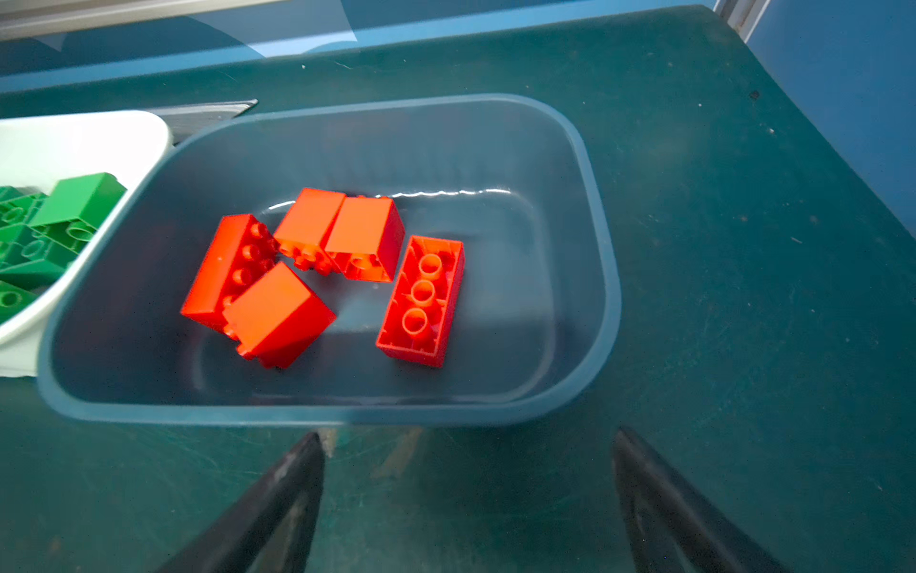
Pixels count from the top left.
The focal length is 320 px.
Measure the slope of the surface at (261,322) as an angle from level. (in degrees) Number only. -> 3
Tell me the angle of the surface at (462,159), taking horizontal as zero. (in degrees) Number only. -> 85
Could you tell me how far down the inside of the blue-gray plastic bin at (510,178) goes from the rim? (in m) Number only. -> 0.064
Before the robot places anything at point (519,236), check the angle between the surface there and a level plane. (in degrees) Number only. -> 5
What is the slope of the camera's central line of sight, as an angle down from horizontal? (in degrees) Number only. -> 62
